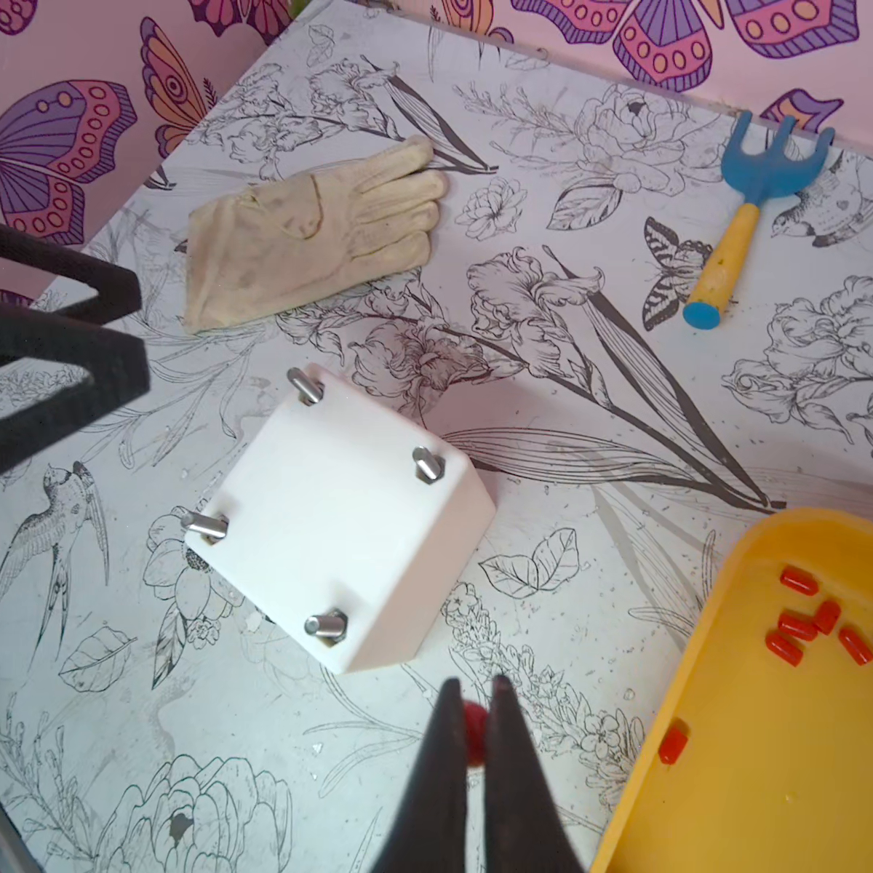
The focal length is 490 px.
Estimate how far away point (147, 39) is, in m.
0.523
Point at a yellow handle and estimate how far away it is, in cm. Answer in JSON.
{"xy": [740, 220], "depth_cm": 36.2}
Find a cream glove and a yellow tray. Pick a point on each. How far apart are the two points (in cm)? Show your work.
Cream glove: pixel (316, 226), depth: about 44.2 cm
Yellow tray: pixel (845, 793), depth: about 25.4 cm
Offset across the image: about 48.0 cm
Depth offset = 44.2 - 25.4 = 18.8 cm
Distance = sqrt(offset across the image^2 + depth offset^2) = sqrt(48.0^2 + 18.8^2) = 51.6 cm
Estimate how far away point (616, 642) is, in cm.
29.7
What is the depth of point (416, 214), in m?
0.418
